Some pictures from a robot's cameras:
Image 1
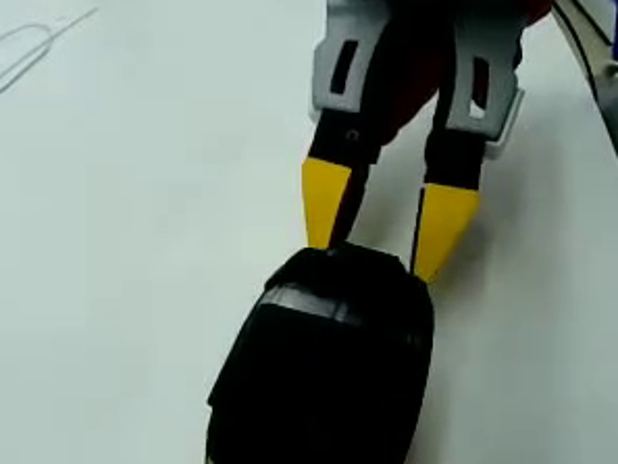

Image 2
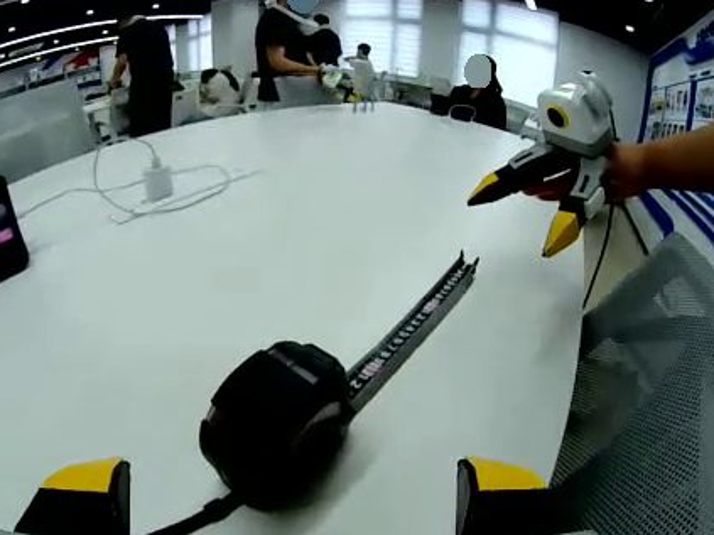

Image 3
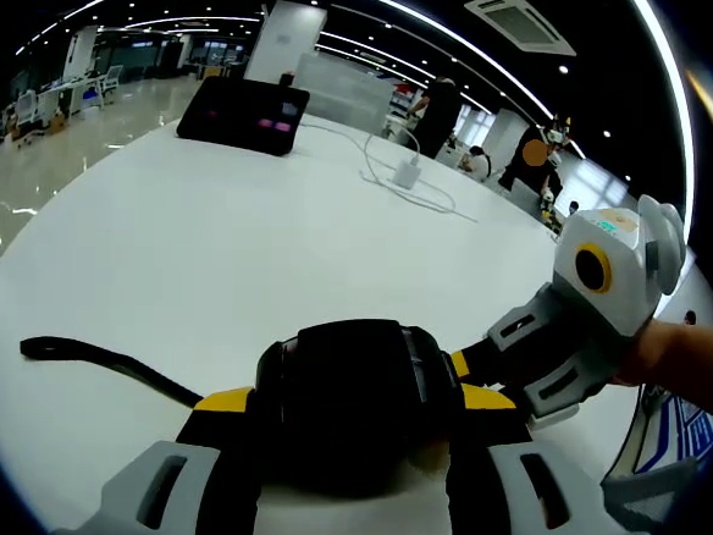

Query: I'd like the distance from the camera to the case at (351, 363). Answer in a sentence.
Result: Seen from the camera, the case at (351, 363) lies at a depth of 0.081 m.
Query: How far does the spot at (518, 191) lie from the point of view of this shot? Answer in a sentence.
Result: From where the picture was taken, the spot at (518, 191) is about 1.298 m away.
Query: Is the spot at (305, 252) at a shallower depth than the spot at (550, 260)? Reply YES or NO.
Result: YES
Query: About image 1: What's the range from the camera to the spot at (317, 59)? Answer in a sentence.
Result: The distance between the lens and the spot at (317, 59) is 0.180 m.
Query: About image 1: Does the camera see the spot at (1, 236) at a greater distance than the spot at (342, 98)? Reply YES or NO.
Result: YES
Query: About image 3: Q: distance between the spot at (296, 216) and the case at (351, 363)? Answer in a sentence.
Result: Going straight from the spot at (296, 216) to the case at (351, 363) covers 0.236 m.
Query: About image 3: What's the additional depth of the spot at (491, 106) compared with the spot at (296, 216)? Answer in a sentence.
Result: The depth of the spot at (491, 106) exceeds that of the spot at (296, 216) by 4.710 m.
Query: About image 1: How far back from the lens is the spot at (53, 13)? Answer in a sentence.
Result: The spot at (53, 13) appears at a camera distance of 0.493 m.
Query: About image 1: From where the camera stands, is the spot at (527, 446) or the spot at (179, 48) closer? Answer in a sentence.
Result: Depth-wise, of the spot at (527, 446) and the spot at (179, 48), the nearer is the spot at (527, 446).
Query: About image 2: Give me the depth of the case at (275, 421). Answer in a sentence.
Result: The case at (275, 421) is at a depth of 0.139 m.
